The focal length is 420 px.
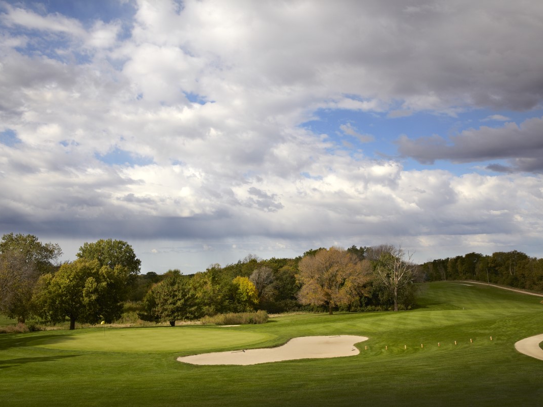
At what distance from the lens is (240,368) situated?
18.1m

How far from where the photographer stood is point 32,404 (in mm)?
10847

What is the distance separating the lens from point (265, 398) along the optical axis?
11.3 m

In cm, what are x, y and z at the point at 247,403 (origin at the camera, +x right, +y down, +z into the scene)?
(-62, 517, 1074)

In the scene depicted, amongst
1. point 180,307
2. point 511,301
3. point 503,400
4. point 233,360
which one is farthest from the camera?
point 511,301

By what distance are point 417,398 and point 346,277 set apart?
153 ft

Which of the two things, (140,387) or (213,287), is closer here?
(140,387)

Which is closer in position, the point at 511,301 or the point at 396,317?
the point at 396,317

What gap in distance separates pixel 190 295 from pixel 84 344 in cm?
2037

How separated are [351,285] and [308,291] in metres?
5.74

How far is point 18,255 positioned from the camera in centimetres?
5074

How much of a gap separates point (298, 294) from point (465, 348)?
3851cm

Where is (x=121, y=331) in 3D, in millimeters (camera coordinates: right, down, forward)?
(-11641, 9982, 32013)

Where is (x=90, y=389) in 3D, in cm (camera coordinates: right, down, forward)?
(-575, 594, 1312)

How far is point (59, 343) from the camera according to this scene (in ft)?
84.1

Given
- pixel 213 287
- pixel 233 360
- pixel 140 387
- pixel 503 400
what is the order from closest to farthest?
pixel 503 400
pixel 140 387
pixel 233 360
pixel 213 287

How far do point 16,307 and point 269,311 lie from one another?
4206 cm

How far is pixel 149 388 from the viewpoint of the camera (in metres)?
13.2

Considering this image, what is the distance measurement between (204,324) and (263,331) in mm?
10982

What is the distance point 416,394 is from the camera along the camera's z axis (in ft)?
36.4

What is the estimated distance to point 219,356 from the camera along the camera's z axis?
22.0 meters

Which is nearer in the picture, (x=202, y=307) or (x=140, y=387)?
(x=140, y=387)

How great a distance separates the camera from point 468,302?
7465cm
